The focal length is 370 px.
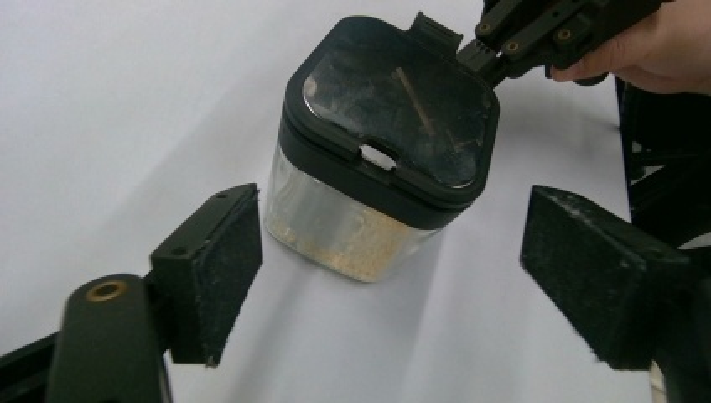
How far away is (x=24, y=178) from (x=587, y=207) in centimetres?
21.5

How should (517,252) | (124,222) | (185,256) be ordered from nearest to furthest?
(185,256)
(124,222)
(517,252)

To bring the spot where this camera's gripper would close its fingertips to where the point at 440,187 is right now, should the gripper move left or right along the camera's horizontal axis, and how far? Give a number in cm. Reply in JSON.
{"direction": "right", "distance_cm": 1.8}

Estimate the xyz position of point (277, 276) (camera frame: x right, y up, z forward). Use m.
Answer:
(-0.037, -0.036, 0.174)

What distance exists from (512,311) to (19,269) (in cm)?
23.4

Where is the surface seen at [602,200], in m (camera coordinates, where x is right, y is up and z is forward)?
(0.189, 0.001, 0.276)

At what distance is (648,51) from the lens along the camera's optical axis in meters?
0.196

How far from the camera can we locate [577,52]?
0.176 meters

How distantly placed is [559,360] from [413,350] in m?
0.088

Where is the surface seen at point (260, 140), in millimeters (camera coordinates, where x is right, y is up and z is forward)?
(-55, 35, 210)

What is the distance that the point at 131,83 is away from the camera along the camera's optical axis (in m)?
0.203

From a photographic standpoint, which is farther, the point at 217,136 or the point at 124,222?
the point at 217,136

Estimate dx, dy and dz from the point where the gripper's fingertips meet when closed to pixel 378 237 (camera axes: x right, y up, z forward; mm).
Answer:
(-1, -12, 35)

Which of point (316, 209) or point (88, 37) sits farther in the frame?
point (88, 37)

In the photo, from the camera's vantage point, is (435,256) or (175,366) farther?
(435,256)

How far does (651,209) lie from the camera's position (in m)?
0.419

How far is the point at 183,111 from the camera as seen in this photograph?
8.01 inches

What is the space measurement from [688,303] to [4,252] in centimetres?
21.4

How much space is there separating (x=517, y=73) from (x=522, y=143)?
0.106 meters

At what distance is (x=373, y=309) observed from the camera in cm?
18.0

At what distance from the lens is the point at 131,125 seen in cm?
19.0

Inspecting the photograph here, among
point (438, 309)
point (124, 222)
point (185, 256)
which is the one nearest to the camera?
point (185, 256)

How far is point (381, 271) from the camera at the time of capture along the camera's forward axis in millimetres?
173

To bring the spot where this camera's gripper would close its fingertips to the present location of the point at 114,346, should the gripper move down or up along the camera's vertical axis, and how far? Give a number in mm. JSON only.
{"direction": "down", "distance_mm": 20}

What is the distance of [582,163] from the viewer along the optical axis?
0.290 metres

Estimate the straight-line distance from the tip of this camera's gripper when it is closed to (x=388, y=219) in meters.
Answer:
0.021

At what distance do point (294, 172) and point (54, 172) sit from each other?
124 millimetres
